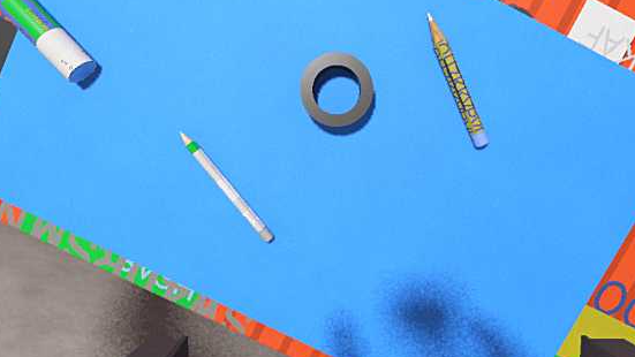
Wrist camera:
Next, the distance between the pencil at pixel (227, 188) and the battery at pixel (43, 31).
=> Roughly 15.4 centimeters
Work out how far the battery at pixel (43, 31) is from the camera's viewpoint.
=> Roughly 28.2 centimeters
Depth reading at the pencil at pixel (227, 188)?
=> Roughly 30.4 centimeters
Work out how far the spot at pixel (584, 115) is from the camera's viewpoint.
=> Roughly 29.4 centimeters
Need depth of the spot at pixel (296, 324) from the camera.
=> Roughly 32.2 centimeters
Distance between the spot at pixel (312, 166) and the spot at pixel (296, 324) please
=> Roughly 11.9 centimeters
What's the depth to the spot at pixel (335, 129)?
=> Roughly 30.2 centimeters
